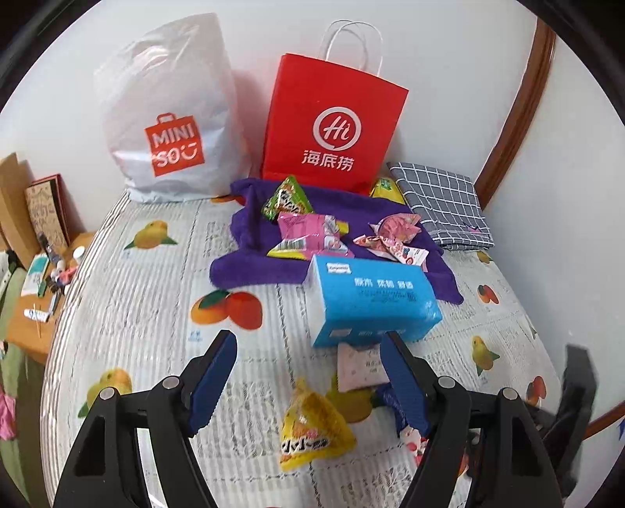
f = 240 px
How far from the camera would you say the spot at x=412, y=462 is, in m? 0.175
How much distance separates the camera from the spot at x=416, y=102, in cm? 42.6
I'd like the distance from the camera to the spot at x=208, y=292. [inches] 10.5
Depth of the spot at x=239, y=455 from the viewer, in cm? 15.8
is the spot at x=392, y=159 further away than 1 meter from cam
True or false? False.
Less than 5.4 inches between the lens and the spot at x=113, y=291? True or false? False.
